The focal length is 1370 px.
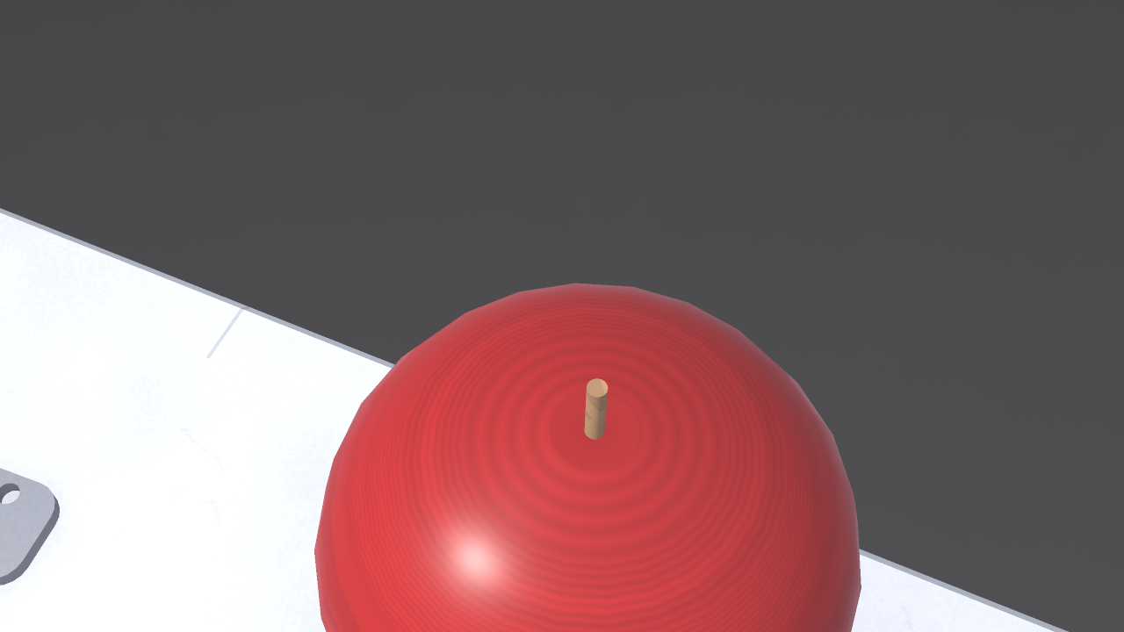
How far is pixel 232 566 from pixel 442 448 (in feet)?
0.262

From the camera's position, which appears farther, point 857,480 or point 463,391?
point 857,480

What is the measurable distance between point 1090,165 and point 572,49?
47.2 centimetres

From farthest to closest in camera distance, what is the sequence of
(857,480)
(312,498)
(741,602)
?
(857,480)
(312,498)
(741,602)

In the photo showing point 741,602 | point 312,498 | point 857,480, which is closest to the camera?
point 741,602

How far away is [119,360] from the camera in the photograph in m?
0.256

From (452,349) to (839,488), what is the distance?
0.055 metres

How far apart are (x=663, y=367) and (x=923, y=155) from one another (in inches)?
42.48

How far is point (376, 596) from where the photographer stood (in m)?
0.170

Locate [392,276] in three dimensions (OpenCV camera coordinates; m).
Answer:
(-0.139, -0.033, 1.122)

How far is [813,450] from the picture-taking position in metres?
0.179

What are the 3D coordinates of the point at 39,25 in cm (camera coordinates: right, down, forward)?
(-48.8, -27.1, 127.8)

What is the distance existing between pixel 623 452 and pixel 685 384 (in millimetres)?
14

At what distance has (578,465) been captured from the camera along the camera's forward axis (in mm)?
165

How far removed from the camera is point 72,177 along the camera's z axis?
1177 millimetres

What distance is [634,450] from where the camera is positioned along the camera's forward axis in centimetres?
16.6

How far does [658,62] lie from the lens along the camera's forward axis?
1.259 meters

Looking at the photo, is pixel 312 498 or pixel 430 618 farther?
pixel 312 498

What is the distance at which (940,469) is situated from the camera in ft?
3.373

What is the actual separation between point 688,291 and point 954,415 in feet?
0.755

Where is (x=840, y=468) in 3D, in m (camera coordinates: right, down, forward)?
(0.038, 0.021, 0.187)

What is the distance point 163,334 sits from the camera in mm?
259
